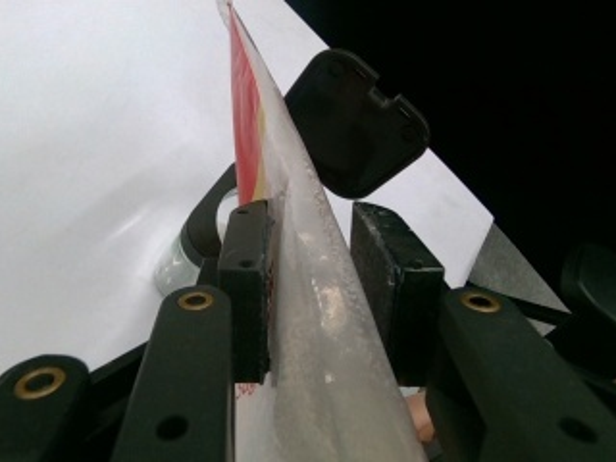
[INFO] point column 160, row 91 depth value: 13.0 inches
[INFO] point column 68, row 104 depth value: 11.1 inches
[INFO] point column 4, row 158 depth value: 9.7 inches
[INFO] point column 420, row 260 depth value: 3.3 inches
[INFO] point column 357, row 380 depth value: 2.7 inches
